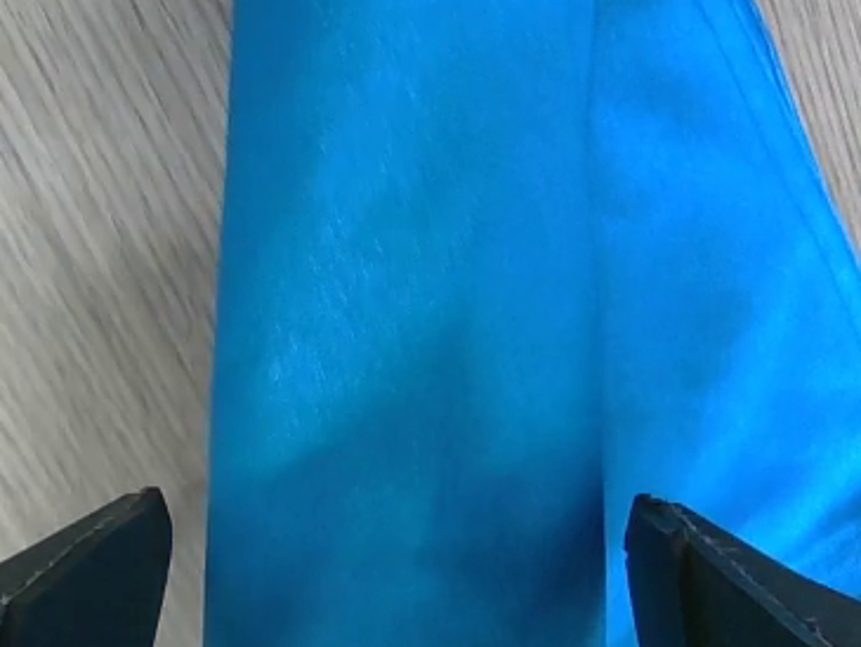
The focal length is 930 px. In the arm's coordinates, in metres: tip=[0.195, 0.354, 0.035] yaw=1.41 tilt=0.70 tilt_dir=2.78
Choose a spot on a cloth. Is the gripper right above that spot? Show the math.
Cloth: pixel (541, 282)
Spot straight below the gripper: (399, 528)
Offset right in the picture ≈ 0.019 m
Offset up in the picture ≈ 0.041 m
Picture right, in the arm's axes = (cos(yaw), sin(yaw)) = (cos(1.41), sin(1.41)) = (0.160, 0.987)
Picture up, in the arm's axes = (-sin(yaw), cos(yaw)) = (-0.987, 0.160)
Move = offset right · picture right + offset up · picture up = 0.019 · (0.160, 0.987) + 0.041 · (-0.987, 0.160) = (-0.037, 0.025) m
Target = tip + move = (0.195, 0.354) + (-0.037, 0.025) = (0.158, 0.379) m
Length of the move = √((-0.037)² + 0.025²) = 0.045 m
Lined up (within 0.02 m)? 0.045 ≥ 0.02, so no
